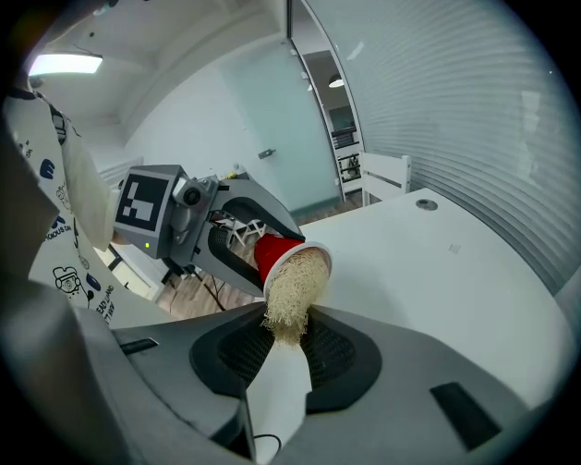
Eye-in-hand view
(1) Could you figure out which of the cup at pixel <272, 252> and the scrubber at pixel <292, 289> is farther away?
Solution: the cup
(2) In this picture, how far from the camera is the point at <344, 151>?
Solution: 183.3 cm
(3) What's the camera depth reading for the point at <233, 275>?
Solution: 13.0 cm
